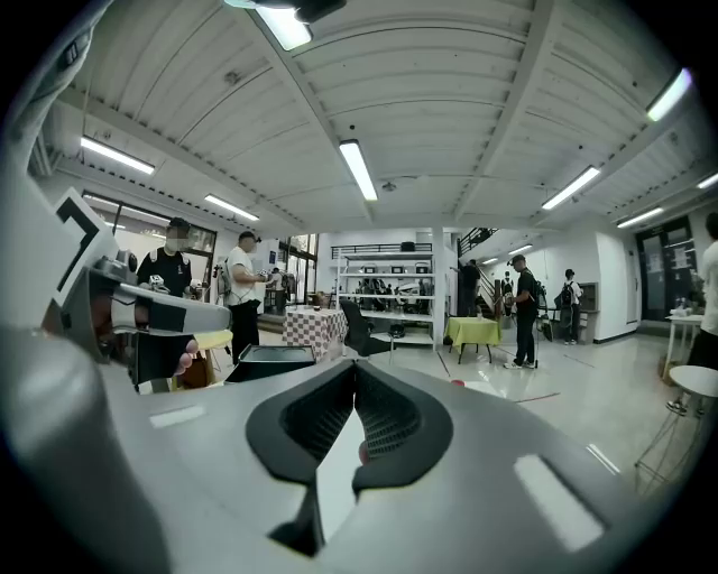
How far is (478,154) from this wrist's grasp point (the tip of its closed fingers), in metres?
2.852

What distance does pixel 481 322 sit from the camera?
7.330ft

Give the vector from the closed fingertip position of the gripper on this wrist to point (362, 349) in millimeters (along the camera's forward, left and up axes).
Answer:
(1640, -67, -688)

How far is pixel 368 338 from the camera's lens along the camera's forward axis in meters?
1.777

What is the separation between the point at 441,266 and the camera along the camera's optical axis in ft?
11.153

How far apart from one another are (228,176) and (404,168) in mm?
2888

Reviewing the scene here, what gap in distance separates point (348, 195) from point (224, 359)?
3.512 m

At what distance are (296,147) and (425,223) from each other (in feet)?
9.956

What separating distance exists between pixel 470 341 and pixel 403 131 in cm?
291.7

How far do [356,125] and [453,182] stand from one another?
1841 millimetres

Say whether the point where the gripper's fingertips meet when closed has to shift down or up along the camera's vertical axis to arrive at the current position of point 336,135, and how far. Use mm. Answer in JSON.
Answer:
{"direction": "up", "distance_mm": 1762}

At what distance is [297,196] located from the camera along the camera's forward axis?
3.086 metres

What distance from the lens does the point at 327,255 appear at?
578.9cm

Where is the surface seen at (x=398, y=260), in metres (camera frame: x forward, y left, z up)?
(3.764, -0.940, 0.450)

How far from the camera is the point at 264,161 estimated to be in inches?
79.86

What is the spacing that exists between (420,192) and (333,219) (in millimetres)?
2260

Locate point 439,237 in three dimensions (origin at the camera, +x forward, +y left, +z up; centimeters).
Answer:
(352.3, -183.2, 97.1)

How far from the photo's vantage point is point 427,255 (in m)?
3.219

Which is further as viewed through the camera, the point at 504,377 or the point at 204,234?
the point at 204,234

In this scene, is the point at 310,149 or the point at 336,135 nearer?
the point at 336,135

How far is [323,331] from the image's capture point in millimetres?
2001

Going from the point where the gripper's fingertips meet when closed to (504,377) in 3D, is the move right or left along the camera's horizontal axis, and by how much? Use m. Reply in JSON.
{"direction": "right", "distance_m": 1.938}

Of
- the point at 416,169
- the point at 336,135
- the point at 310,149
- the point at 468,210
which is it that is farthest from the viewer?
the point at 468,210

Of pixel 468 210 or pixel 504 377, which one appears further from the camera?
pixel 468 210

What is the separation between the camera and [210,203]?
9.844 feet

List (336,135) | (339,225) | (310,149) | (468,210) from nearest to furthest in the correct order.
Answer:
(336,135), (310,149), (468,210), (339,225)

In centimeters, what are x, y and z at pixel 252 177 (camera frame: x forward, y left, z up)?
(235.2, 176.5, 174.3)
